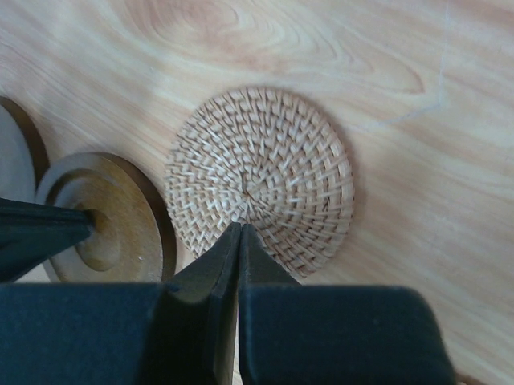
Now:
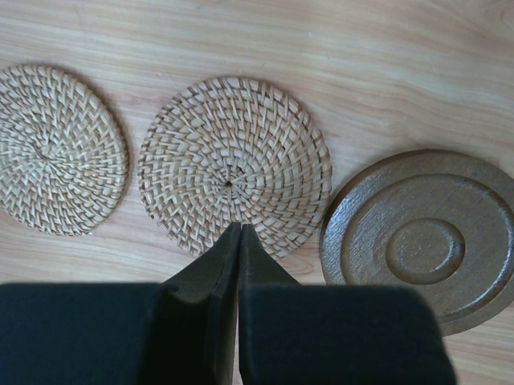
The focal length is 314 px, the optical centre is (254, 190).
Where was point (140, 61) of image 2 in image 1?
hidden
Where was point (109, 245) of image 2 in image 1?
out of view
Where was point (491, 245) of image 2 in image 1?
out of view
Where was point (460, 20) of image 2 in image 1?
out of view
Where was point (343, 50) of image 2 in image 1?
out of view
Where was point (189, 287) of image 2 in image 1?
on the gripper
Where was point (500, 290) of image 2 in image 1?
out of view
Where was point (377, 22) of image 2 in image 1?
out of view
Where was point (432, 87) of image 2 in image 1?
out of view
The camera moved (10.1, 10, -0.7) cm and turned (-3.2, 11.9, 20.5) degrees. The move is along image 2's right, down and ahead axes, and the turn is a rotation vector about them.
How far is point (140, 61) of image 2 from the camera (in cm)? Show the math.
Same point in image 1: hidden, so can't triangulate
Depth ~ 16.2 cm
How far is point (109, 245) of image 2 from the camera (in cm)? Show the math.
Same point in image 1: out of view, so can't triangulate
Depth ~ 19.9 cm
